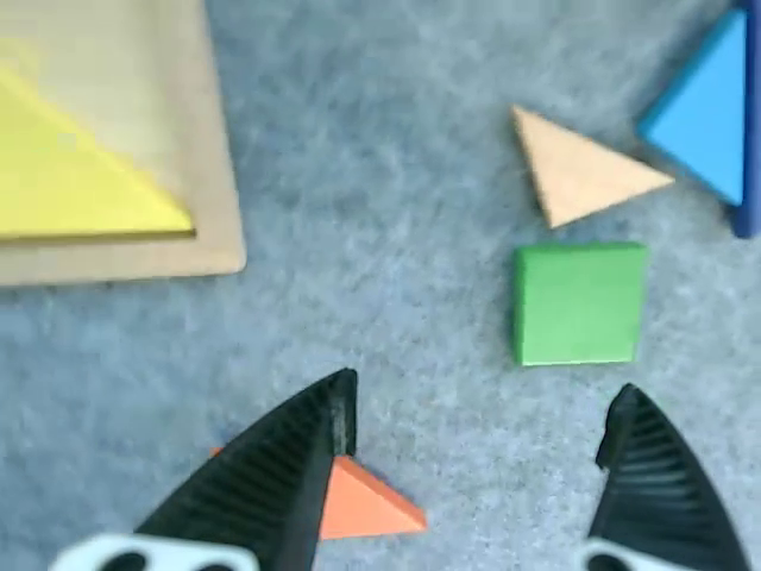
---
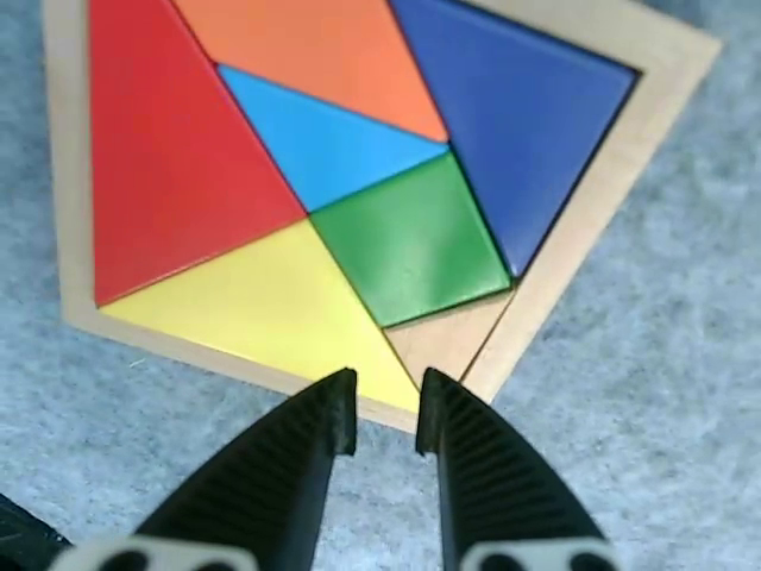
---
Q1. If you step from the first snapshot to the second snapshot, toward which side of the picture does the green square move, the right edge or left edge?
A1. Left edge

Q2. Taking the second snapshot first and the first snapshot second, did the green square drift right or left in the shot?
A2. Right

